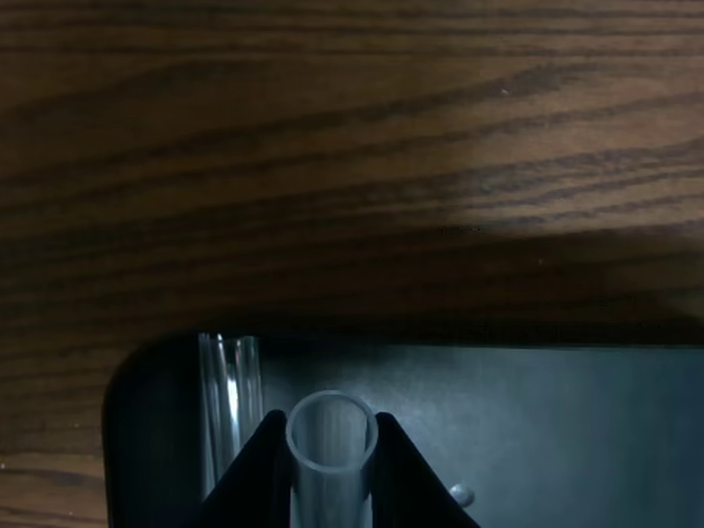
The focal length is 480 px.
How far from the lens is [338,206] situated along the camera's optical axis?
0.141 metres

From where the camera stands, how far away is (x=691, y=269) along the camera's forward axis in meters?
0.149

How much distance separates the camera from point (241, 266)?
0.143m

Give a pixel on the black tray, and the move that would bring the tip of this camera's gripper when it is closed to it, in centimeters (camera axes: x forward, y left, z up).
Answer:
(574, 426), offset (5.6, -7.5, -1.5)

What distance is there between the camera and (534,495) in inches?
6.11

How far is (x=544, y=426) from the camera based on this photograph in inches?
6.00

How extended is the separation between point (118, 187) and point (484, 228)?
0.110 m

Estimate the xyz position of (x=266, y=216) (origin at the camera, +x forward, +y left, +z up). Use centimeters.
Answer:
(14.1, 2.6, 1.4)

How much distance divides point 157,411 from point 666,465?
16.1cm

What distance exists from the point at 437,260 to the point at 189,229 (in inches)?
2.96

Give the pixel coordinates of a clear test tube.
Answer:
(332, 434)

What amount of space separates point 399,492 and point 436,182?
0.315 feet

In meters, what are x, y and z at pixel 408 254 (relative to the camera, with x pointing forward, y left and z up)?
(0.144, -0.017, 0.003)

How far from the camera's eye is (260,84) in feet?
0.447

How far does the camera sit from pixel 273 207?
0.140 m

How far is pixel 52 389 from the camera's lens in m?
0.146
